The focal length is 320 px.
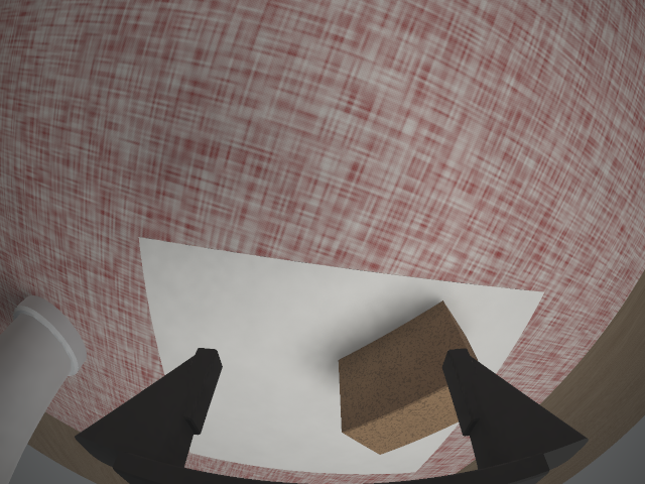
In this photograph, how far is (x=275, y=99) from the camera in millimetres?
148

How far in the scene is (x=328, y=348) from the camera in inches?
8.64

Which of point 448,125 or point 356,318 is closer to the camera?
point 448,125

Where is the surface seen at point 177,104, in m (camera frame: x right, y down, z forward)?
(-0.078, -0.074, 0.147)

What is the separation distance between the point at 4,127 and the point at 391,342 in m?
0.334

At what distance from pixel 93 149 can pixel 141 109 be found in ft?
0.149

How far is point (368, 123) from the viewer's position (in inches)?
6.03

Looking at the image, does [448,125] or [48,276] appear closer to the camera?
[448,125]

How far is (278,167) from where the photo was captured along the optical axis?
0.164 meters

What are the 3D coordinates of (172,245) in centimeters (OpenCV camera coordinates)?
(-9.4, 0.2, 18.4)

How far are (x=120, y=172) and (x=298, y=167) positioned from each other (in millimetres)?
111

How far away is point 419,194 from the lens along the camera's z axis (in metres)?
0.169

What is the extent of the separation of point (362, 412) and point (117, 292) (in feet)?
0.632

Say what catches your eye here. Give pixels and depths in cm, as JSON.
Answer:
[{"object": "box", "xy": [401, 382], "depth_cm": 17.1}]

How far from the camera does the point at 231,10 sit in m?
0.126

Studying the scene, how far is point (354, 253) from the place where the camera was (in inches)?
7.32

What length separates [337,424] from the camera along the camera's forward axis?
26.6cm
